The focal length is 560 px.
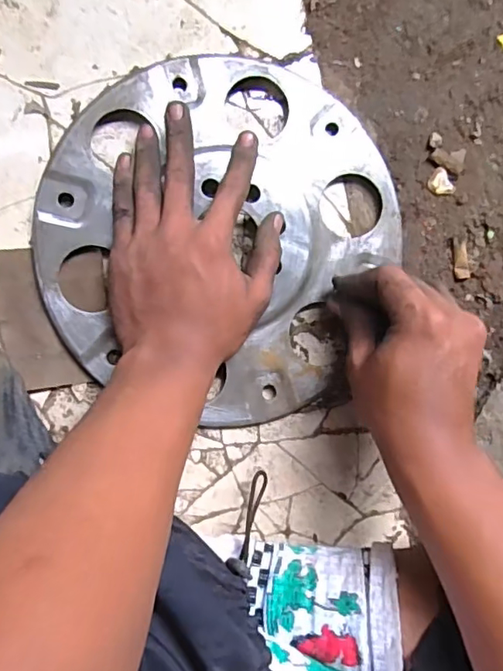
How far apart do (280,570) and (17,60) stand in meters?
0.393

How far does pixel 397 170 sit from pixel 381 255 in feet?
0.224

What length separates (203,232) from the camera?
0.362 meters

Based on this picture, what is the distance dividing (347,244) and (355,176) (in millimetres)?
52

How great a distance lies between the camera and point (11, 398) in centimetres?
31.8

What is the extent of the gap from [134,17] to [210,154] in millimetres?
114

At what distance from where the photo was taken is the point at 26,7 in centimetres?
38.7

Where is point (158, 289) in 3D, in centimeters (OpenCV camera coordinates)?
(-6.1, -3.0, 36.0)

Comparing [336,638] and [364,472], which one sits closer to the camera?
[336,638]

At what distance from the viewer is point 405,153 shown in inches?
17.03

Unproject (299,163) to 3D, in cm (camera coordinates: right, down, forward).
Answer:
(3.6, -12.6, 41.0)

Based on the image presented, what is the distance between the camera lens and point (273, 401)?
1.376 feet

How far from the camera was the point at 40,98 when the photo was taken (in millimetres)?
389

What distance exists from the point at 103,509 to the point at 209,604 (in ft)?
0.357

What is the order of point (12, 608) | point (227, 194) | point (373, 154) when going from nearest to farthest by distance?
1. point (12, 608)
2. point (227, 194)
3. point (373, 154)

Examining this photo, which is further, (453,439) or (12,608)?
(453,439)

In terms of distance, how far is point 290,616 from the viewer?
351mm

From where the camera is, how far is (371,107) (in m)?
0.427

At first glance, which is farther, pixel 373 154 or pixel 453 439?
pixel 373 154

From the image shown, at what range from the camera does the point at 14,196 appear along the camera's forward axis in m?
0.389

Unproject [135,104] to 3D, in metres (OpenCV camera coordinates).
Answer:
(-0.082, -0.162, 0.388)

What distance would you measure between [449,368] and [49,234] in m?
0.276

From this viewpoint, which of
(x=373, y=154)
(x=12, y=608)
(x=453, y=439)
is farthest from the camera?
(x=373, y=154)
